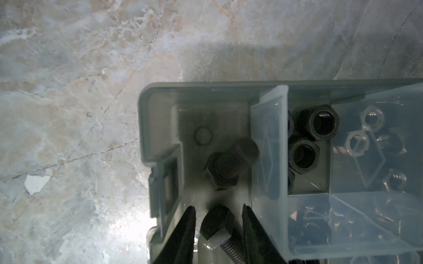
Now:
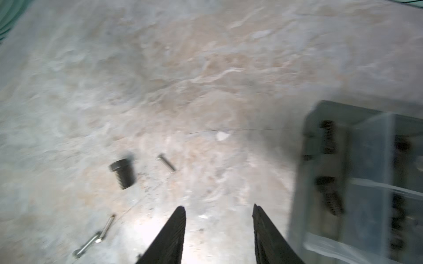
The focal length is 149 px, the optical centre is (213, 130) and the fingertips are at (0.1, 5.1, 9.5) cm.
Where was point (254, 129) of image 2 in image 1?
[92, 153]
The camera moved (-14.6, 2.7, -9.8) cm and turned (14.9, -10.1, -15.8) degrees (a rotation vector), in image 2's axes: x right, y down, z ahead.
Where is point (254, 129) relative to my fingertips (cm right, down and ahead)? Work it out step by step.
In image 1: (92, 153)
Lens distortion: small
Without the rotation = (92, 153) rotated by (-14.9, 10.1, 15.8) degrees = (120, 160)
Parallax in x = 120 − 254 = -134 px
Pixels from centre = 120 − 213 = -93 px
Depth = (focal length × move right − pixels from centre × move ahead) ÷ parallax = (149 × (-14.6) − (-93) × (-9.8)) ÷ (-134) = (-2175.4 − 911.4) ÷ (-134) = -3086.8 ÷ (-134) = 23.0 cm
Right of the camera = (x − centre x) × depth ÷ focal length = (254 − 213) × 23.0 ÷ 149 = 6.3 cm
Down from the camera = (y − centre y) × depth ÷ focal length = (129 − 130) × 23.0 ÷ 149 = -0.2 cm
Offset = (right, down, depth) − fingertips = (6.3, -0.2, 23.0) − (0.1, 5.1, 9.5) = (6.2, -5.3, 13.5) cm
Would the fingertips close on that exact spot? no
